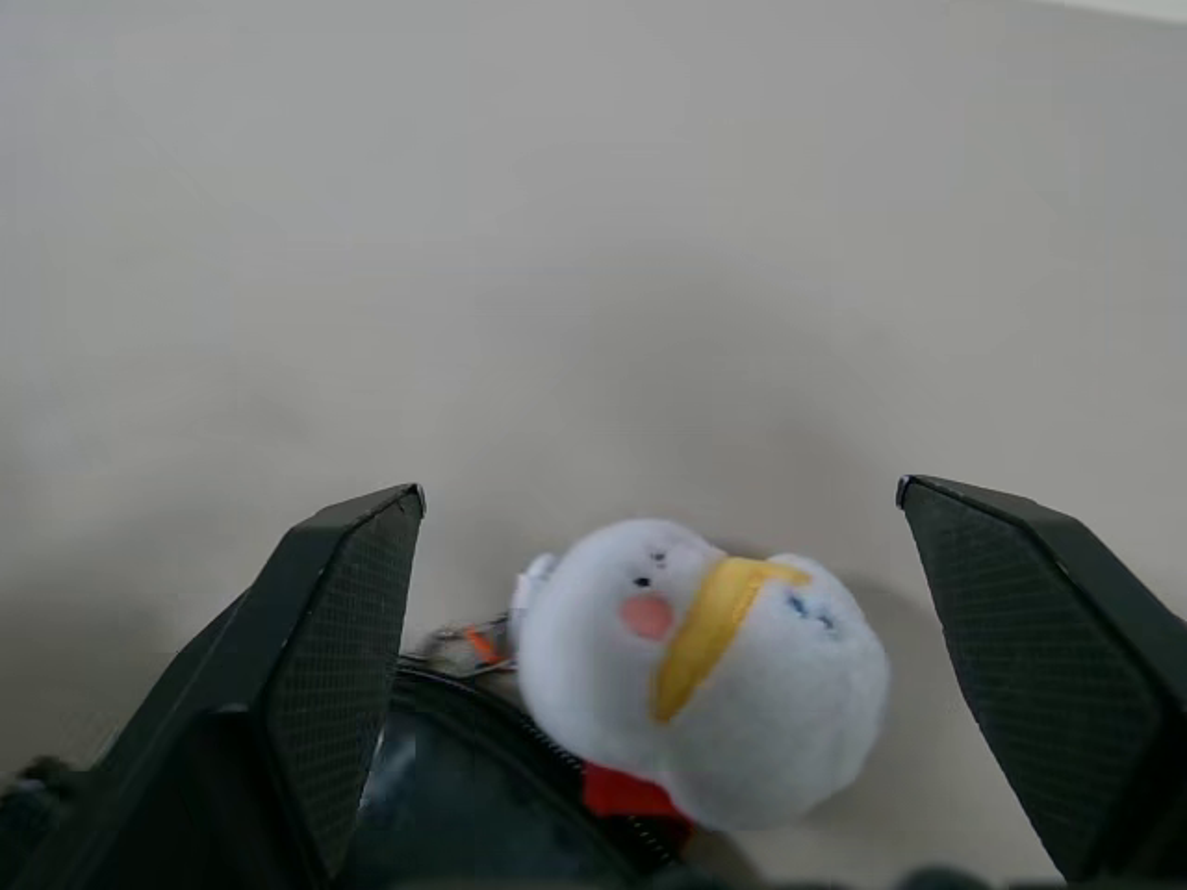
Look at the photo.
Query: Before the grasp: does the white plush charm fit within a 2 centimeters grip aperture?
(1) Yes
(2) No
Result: (2) No
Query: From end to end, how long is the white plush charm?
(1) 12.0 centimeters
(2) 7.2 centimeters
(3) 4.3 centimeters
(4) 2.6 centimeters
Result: (2) 7.2 centimeters
